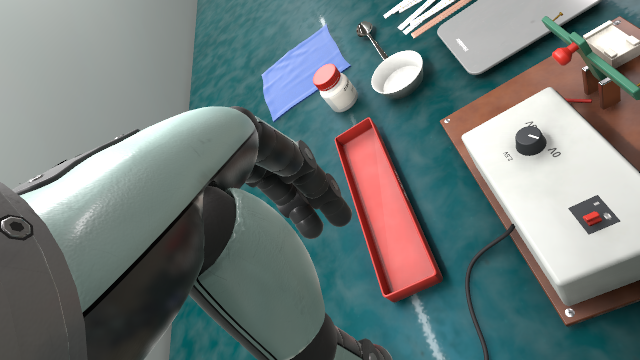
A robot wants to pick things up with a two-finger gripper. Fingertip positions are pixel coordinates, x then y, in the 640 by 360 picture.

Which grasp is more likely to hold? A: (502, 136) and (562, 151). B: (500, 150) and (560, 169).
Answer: A

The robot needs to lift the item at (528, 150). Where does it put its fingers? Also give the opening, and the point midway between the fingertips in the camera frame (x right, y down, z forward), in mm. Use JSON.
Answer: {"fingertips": [[507, 150], [556, 135]], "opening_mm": 52, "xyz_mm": [242, -42, 440]}

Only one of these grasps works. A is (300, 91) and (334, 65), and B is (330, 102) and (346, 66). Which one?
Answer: B

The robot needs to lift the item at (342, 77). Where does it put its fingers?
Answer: [[317, 98], [348, 72]]

